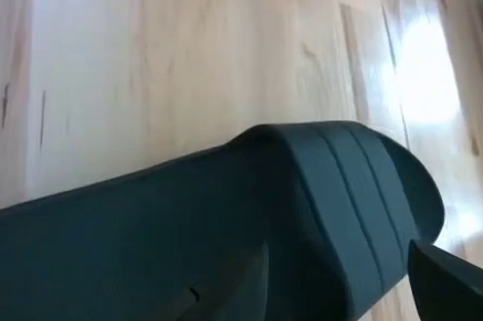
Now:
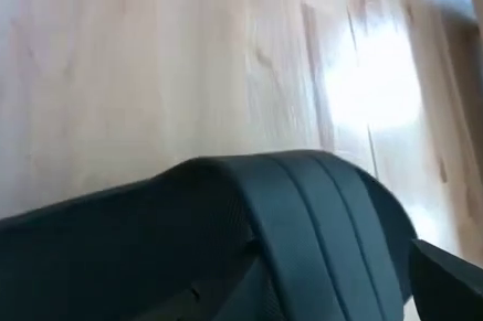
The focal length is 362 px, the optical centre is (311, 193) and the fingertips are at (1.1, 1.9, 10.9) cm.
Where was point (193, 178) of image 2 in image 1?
[255, 144]
